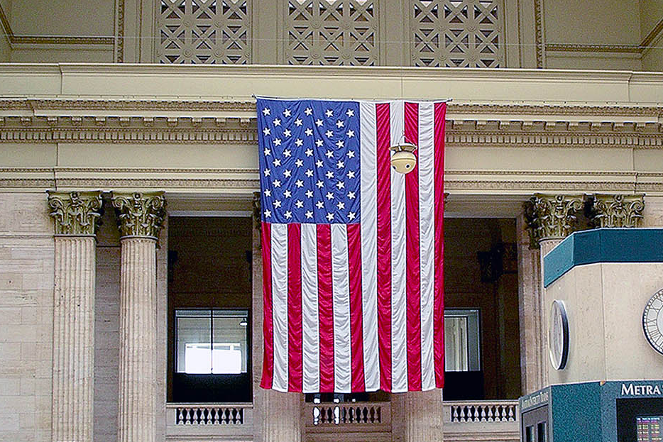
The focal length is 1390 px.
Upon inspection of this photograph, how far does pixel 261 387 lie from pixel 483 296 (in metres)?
10.9

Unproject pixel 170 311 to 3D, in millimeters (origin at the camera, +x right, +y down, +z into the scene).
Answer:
(-4149, 2324, 36108)

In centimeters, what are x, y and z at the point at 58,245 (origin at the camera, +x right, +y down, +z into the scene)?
(-547, 48, 2807)

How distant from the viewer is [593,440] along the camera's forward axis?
9.78 meters

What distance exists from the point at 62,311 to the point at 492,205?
30.3 ft

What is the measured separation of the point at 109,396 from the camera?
28713 mm

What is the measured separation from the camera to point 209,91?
28.7 m

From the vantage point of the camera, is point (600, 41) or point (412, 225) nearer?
point (412, 225)

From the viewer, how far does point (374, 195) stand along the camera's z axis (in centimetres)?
2767

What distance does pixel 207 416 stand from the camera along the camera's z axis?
29.6m

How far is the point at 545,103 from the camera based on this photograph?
28.5 metres

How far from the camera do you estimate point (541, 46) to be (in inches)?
1291

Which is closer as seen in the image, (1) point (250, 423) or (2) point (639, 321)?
(2) point (639, 321)

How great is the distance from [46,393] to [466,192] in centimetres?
934

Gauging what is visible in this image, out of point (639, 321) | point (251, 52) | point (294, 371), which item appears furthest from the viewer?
point (251, 52)

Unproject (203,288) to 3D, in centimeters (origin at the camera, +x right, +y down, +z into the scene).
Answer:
(-333, 175, 3635)

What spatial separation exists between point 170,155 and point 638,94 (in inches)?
389

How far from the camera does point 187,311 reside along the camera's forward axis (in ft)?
119

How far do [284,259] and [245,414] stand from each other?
156 inches

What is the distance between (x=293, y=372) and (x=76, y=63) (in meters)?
8.26

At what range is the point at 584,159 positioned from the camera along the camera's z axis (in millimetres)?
28856

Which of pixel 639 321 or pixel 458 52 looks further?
pixel 458 52

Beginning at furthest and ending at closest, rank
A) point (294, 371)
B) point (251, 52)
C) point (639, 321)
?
point (251, 52), point (294, 371), point (639, 321)
